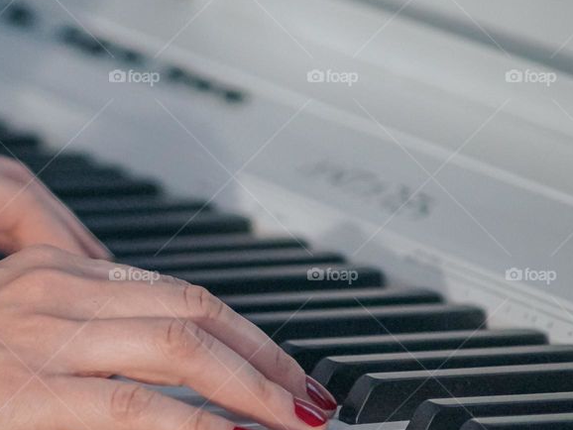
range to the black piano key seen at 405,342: 0.620 metres
